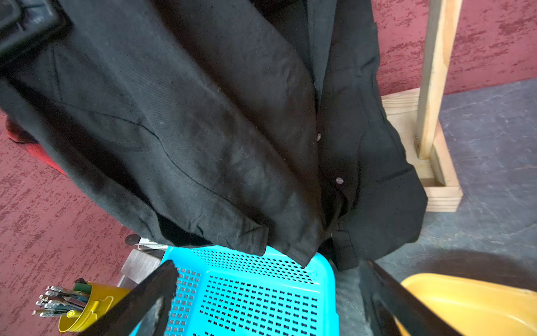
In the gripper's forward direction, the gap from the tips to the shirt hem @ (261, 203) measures 3 in.
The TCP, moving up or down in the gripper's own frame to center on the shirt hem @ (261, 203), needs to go 1 in down.
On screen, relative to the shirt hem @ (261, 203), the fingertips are lower.
